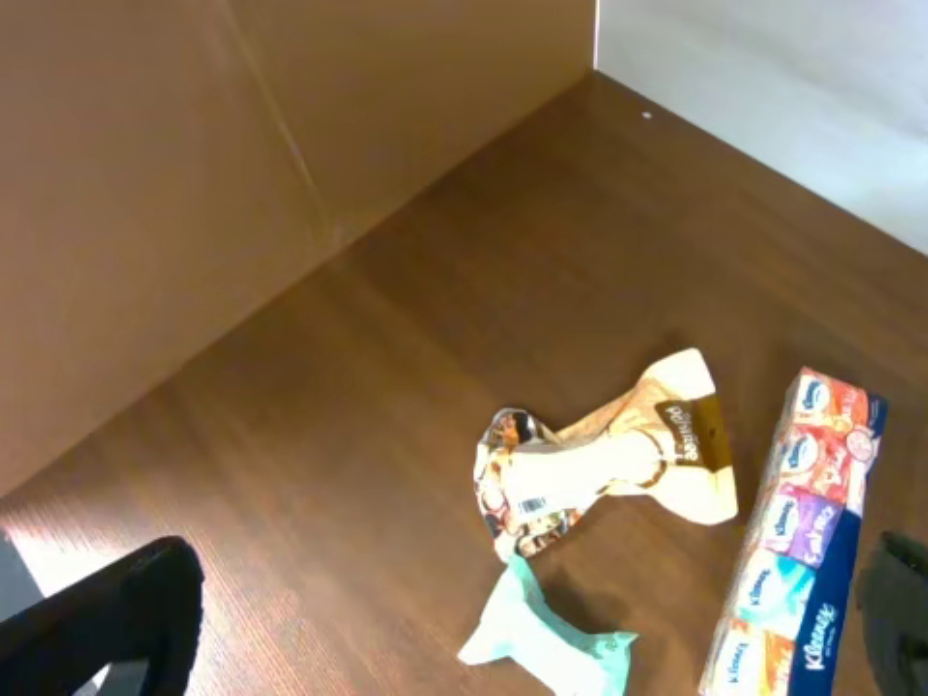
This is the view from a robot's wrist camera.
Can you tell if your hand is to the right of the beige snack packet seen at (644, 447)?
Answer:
No.
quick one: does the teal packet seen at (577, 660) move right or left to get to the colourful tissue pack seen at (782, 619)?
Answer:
Right.
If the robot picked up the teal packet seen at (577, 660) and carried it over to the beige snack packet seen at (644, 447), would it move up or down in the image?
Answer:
Up.
